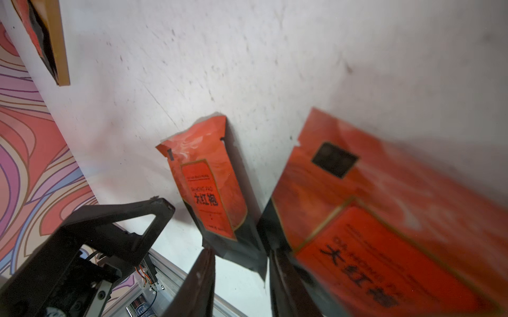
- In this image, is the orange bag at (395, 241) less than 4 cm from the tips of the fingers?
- No.
